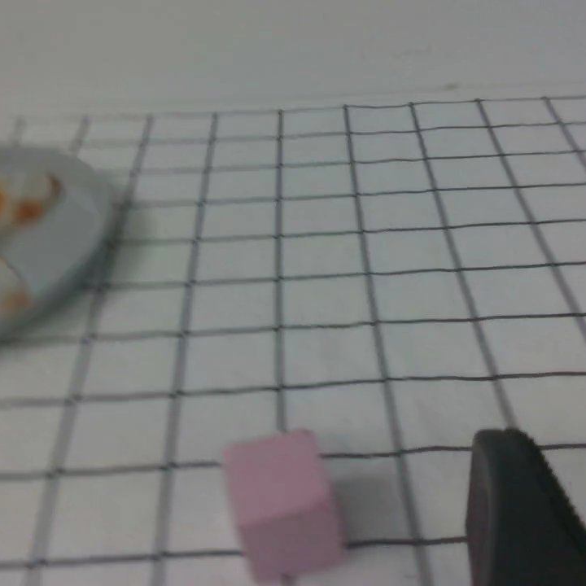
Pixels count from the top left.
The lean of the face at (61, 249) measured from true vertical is 88°.
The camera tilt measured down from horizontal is 39°.
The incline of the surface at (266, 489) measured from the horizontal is 5°.
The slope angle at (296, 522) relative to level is 85°.
